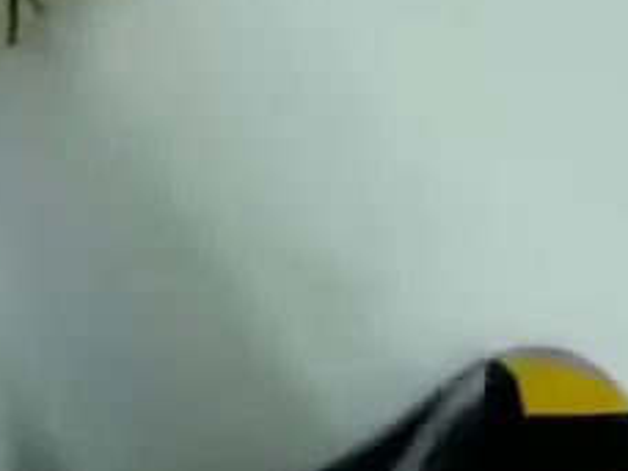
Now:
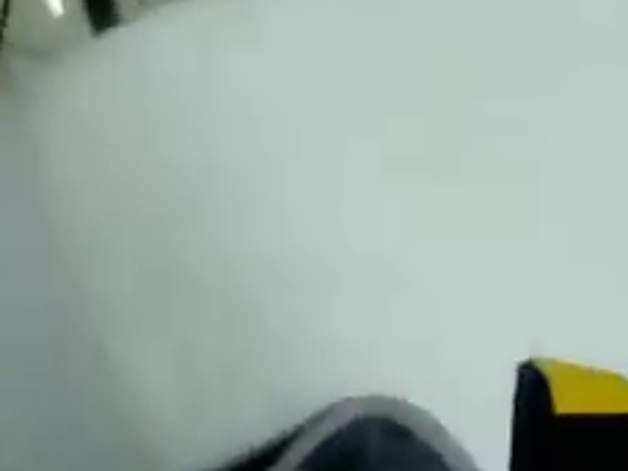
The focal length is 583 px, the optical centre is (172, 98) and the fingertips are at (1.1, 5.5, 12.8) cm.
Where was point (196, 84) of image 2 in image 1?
[240, 1]
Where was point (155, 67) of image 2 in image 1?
out of view
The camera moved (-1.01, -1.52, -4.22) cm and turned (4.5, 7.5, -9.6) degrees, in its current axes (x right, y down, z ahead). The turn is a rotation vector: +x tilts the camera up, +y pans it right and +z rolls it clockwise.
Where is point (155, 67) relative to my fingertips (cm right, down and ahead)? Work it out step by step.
Same point in image 1: out of view, so can't triangulate
Estimated depth: about 36.1 cm
Right of the camera = (x - centre x) * depth / focal length = (155 - 172) * 36.1 / 583 = -1.1 cm
Down from the camera = (y - centre y) * depth / focal length = (67 - 98) * 36.1 / 583 = -1.9 cm
Offset = (right, down, depth) - fingertips = (-1.1, -1.9, 36.1) - (1.1, 5.5, 12.8) = (-2.2, -7.4, 23.3) cm
Would closing now pinch that exact spot? no
